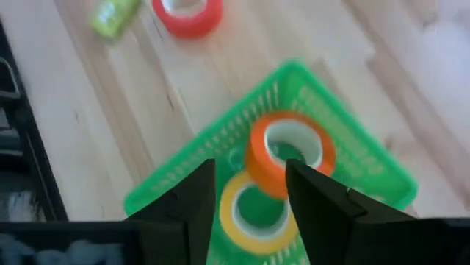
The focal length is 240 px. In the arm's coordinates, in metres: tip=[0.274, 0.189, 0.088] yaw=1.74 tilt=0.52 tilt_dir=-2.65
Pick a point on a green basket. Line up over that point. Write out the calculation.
Green basket: at (291, 91)
Spot straight below the gripper: (263, 168)
Error right in the image: about 0.020 m
Error up in the image: about 0.056 m
Image right, in the arm's axes = (cos(yaw), sin(yaw)) = (cos(1.74), sin(1.74)) = (-0.168, 0.986)
Image up, in the arm's axes = (-sin(yaw), cos(yaw)) = (-0.986, -0.168)
Move = error right * image right + error up * image up = 0.020 * (-0.168, 0.986) + 0.056 * (-0.986, -0.168) = (-0.059, 0.010) m
Target = tip + move = (0.274, 0.189) + (-0.059, 0.010) = (0.215, 0.199) m
Distance to move = sqrt((-0.059)^2 + 0.010^2) = 0.060 m
Lined up already (within 0.02 m)? 0.060 >= 0.02, so no
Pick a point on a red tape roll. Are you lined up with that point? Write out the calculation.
Red tape roll: at (188, 26)
Spot straight below the gripper: (263, 168)
Error right in the image: about -0.065 m
Error up in the image: about 0.122 m
Image right, in the arm's axes = (cos(yaw), sin(yaw)) = (cos(1.74), sin(1.74)) = (-0.168, 0.986)
Image up, in the arm's axes = (-sin(yaw), cos(yaw)) = (-0.986, -0.168)
Move = error right * image right + error up * image up = -0.065 * (-0.168, 0.986) + 0.122 * (-0.986, -0.168) = (-0.109, -0.085) m
Target = tip + move = (0.274, 0.189) + (-0.109, -0.085) = (0.165, 0.104) m
Distance to move = sqrt((-0.109)^2 + (-0.085)^2) = 0.138 m
Lined up (within 0.02 m)? 0.138 >= 0.02, so no
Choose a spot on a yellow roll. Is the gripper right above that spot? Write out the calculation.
Yellow roll: at (260, 243)
Spot straight below the gripper: (263, 168)
Error right in the image: about -0.005 m
Error up in the image: about -0.056 m
Image right, in the arm's axes = (cos(yaw), sin(yaw)) = (cos(1.74), sin(1.74)) = (-0.168, 0.986)
Image up, in the arm's axes = (-sin(yaw), cos(yaw)) = (-0.986, -0.168)
Move = error right * image right + error up * image up = -0.005 * (-0.168, 0.986) + (-0.056) * (-0.986, -0.168) = (0.056, 0.004) m
Target = tip + move = (0.274, 0.189) + (0.056, 0.004) = (0.330, 0.193) m
Distance to move = sqrt(0.056^2 + 0.004^2) = 0.056 m
Lined up (within 0.02 m)? 0.056 >= 0.02, so no
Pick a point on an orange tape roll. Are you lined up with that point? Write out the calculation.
Orange tape roll: at (284, 127)
Spot straight below the gripper: (263, 168)
Error right in the image: about 0.014 m
Error up in the image: about 0.029 m
Image right, in the arm's axes = (cos(yaw), sin(yaw)) = (cos(1.74), sin(1.74)) = (-0.168, 0.986)
Image up, in the arm's axes = (-sin(yaw), cos(yaw)) = (-0.986, -0.168)
Move = error right * image right + error up * image up = 0.014 * (-0.168, 0.986) + 0.029 * (-0.986, -0.168) = (-0.031, 0.009) m
Target = tip + move = (0.274, 0.189) + (-0.031, 0.009) = (0.243, 0.198) m
Distance to move = sqrt((-0.031)^2 + 0.009^2) = 0.032 m
Lined up (within 0.02 m)? 0.032 >= 0.02, so no
